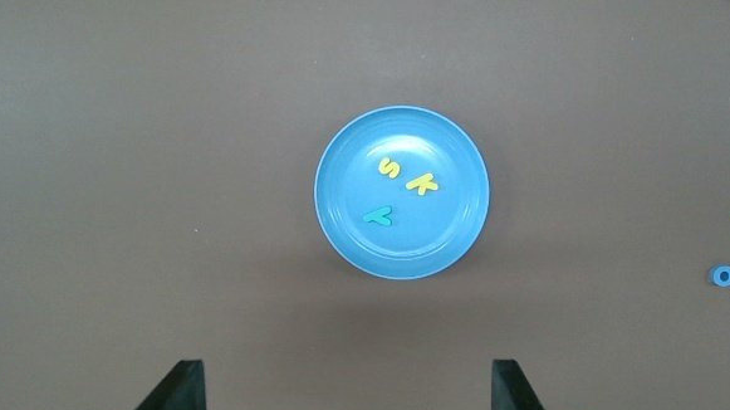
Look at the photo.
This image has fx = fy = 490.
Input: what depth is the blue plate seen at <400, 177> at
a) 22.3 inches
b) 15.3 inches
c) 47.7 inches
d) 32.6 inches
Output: a) 22.3 inches
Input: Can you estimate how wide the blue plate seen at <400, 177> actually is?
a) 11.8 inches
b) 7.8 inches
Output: b) 7.8 inches
